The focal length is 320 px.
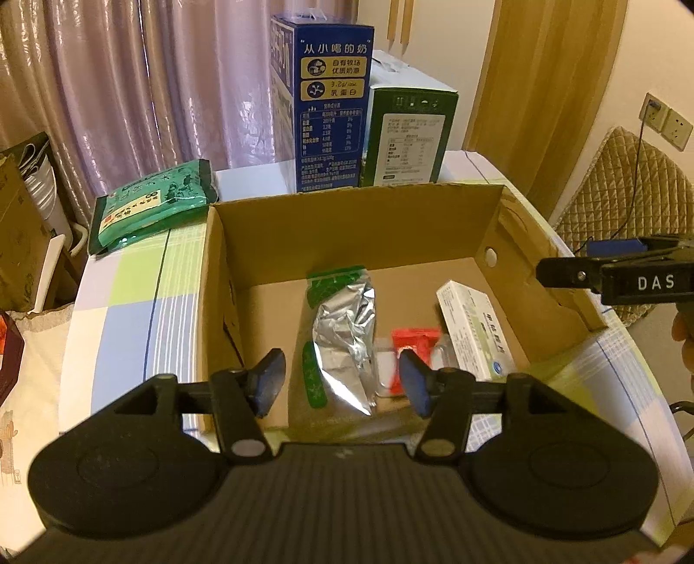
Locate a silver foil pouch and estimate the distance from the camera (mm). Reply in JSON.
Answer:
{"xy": [347, 329], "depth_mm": 319}

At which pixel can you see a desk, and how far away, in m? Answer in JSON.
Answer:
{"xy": [129, 304], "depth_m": 0.350}

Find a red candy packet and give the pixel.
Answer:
(414, 347)

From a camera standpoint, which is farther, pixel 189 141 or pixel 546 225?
pixel 189 141

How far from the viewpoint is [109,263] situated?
388 millimetres

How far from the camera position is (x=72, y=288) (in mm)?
1014

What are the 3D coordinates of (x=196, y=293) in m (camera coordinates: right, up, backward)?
(-0.185, -0.018, -0.373)

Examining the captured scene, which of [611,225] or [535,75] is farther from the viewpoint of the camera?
[611,225]

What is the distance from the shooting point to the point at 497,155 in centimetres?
69.3

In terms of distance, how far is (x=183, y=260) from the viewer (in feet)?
1.328

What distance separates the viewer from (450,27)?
1.759 feet

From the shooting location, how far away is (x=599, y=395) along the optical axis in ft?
0.998

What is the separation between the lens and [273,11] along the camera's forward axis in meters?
0.912

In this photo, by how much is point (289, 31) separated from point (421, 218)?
26.3 cm

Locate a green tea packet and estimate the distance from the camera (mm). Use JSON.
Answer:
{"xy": [151, 208], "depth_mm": 404}

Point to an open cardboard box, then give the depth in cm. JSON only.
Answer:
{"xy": [347, 230], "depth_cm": 34.5}

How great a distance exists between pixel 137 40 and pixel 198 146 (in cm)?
59.6

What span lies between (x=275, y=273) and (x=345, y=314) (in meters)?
0.102

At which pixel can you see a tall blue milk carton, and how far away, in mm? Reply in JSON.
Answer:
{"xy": [325, 103], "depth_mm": 338}

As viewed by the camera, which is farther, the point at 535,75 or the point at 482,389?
the point at 535,75

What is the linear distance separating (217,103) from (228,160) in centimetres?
28.6

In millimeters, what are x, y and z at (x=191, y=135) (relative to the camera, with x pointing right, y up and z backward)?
(-679, 629, -1214)

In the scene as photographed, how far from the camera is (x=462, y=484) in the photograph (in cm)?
4.9
